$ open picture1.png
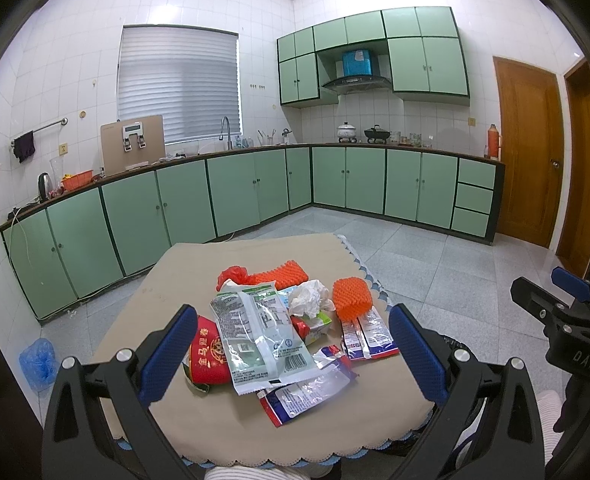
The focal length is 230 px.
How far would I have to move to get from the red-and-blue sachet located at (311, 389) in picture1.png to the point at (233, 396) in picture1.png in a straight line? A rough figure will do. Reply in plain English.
distance from the red-and-blue sachet located at (311, 389) in picture1.png to the point at (233, 396) in picture1.png is roughly 10 centimetres

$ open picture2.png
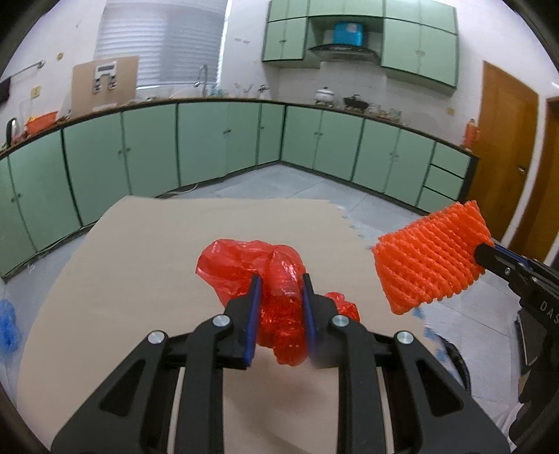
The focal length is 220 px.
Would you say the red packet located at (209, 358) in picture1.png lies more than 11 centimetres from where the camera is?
Yes.

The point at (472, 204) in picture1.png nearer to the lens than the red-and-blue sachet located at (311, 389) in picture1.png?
No.

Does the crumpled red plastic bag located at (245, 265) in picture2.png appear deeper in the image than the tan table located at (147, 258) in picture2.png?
No.

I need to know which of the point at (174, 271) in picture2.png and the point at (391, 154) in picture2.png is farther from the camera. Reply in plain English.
In terms of distance to the camera, between the point at (174, 271) in picture2.png and the point at (391, 154) in picture2.png the larger belongs to the point at (391, 154) in picture2.png.

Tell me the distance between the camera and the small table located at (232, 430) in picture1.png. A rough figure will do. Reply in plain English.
The camera sees the small table located at (232, 430) in picture1.png at a depth of 20 centimetres.

